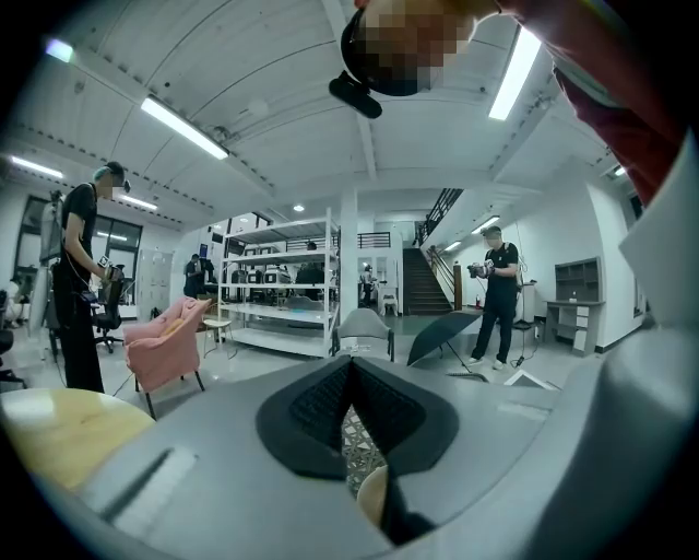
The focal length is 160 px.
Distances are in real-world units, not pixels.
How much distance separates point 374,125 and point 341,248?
1.700m

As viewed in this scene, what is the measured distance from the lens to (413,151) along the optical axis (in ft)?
6.499

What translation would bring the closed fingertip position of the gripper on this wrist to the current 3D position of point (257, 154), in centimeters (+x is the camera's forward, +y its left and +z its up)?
(180.0, 133.5, 186.3)

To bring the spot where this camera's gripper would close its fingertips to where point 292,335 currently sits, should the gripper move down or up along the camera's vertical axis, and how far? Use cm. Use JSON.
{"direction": "down", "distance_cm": 78.1}

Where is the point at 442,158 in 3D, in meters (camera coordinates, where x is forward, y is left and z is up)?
(2.027, -1.485, 1.871)

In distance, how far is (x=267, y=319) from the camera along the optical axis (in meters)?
2.950

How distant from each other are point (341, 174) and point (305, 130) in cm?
104.3

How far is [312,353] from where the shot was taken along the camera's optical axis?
5.921 ft

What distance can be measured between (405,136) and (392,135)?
0.585ft

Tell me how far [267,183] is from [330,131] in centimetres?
159.3

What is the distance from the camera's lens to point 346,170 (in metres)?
2.482

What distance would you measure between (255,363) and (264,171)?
2.925 meters

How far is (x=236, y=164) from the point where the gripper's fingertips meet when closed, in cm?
304.4

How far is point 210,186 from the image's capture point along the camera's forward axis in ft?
7.641

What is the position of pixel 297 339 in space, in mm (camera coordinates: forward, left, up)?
(2100, 676, -836)

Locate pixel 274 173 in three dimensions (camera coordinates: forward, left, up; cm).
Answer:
(242.7, 125.5, 180.0)

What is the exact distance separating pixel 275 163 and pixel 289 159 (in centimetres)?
26.4

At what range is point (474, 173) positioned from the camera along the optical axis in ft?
6.917

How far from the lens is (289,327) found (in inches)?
101.77

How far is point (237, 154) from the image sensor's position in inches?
71.07

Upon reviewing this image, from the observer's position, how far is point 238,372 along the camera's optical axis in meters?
1.471
